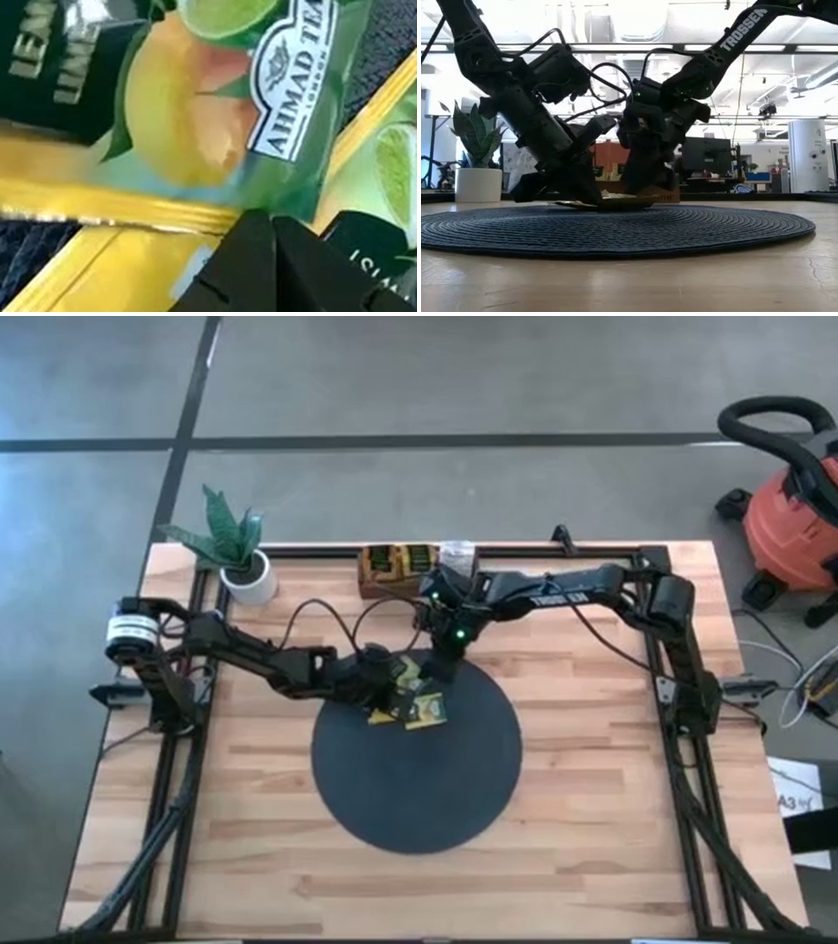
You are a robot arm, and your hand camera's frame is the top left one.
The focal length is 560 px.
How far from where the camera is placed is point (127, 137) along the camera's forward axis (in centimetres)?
10.3

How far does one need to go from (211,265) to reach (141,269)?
28 millimetres

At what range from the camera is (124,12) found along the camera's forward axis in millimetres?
98

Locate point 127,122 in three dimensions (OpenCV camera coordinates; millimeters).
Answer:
(-14, -6, 102)

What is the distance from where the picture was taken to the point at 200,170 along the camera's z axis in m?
0.11

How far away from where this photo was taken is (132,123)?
103mm

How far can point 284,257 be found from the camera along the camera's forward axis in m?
0.09

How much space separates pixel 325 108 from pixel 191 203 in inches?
1.37

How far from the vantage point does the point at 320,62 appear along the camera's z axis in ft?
0.38

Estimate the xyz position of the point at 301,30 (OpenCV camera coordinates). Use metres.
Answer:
(0.019, -0.026, 0.114)

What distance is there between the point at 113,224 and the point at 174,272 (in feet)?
0.05

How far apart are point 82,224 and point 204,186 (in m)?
0.02

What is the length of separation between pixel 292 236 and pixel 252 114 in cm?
2.8

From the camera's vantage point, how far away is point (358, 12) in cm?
12.0

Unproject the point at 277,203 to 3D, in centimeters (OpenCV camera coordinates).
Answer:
(1.4, 1.0, 11.5)

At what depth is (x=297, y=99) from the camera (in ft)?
0.38

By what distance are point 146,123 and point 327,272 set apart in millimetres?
43

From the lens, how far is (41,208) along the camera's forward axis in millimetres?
100
